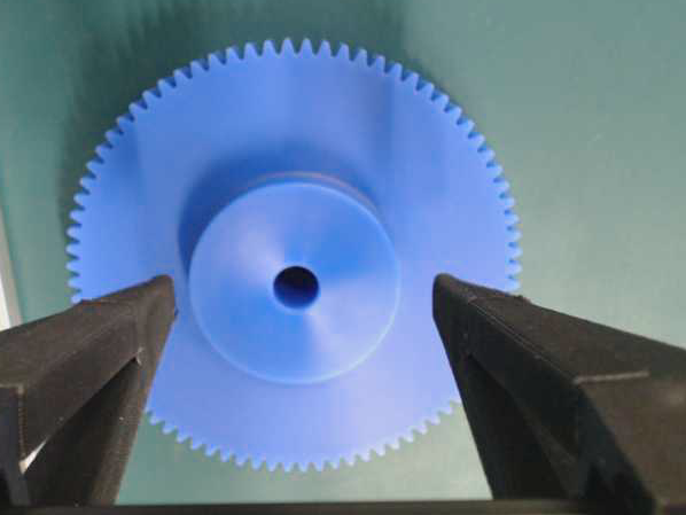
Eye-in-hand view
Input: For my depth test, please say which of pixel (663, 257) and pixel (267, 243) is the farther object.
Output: Pixel (663, 257).
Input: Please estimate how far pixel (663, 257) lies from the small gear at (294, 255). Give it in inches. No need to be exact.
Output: Around 4 inches, point to point.
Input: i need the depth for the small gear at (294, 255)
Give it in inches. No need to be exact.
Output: Somewhere near 7 inches.
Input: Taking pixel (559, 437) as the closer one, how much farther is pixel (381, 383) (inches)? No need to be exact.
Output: It's 5 inches farther away.
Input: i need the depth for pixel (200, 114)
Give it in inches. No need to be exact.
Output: It's roughly 7 inches from the lens.
